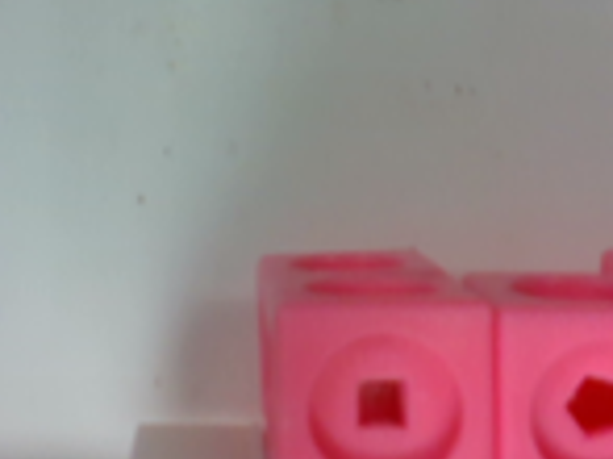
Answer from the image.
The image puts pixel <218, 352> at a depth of 16 centimetres.
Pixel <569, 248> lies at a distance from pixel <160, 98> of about 6 centimetres.
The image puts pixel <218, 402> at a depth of 16 centimetres.
